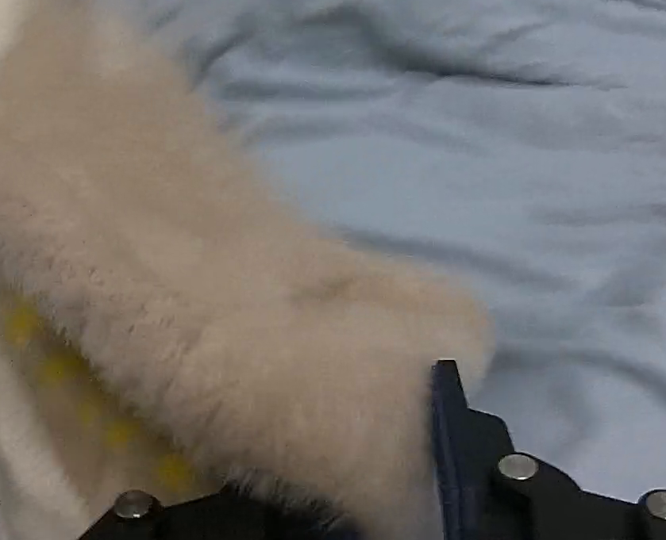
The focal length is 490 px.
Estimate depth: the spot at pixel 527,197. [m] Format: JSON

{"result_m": 0.248}

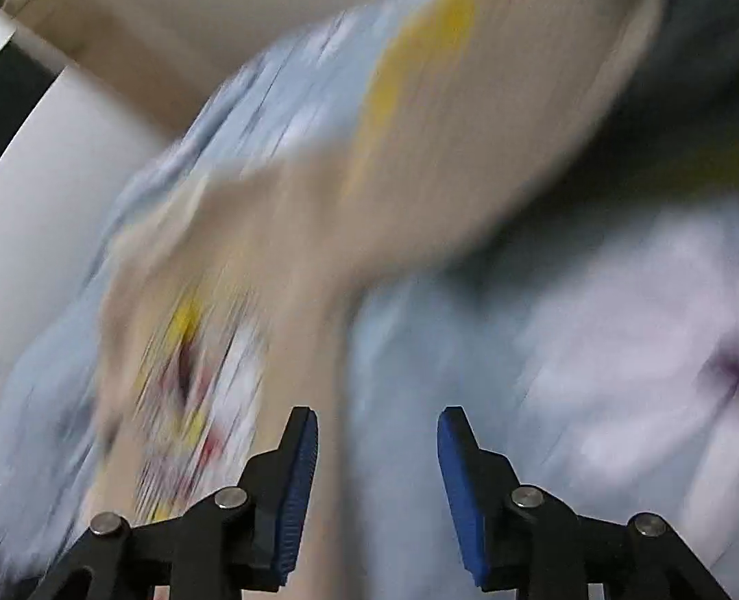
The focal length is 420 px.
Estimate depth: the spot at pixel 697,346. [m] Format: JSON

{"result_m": 0.167}

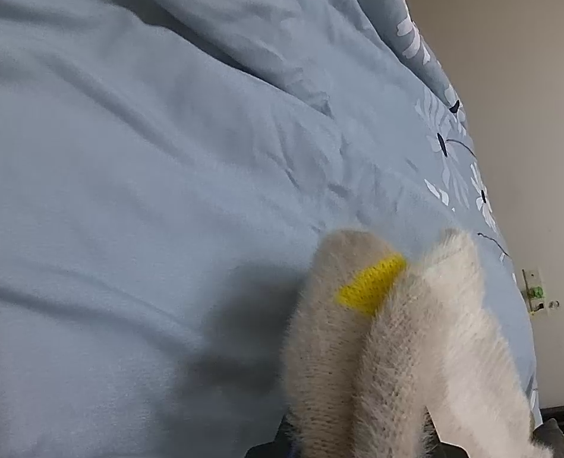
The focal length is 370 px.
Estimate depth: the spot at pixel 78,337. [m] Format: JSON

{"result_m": 0.113}

